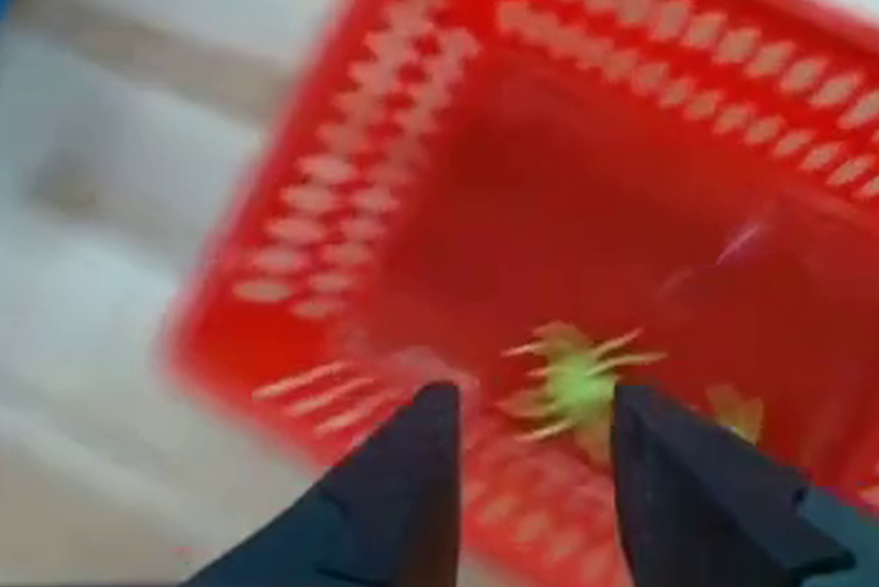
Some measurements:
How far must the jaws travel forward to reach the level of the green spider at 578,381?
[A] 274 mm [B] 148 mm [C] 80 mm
C
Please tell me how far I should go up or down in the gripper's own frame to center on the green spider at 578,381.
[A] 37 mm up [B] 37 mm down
B
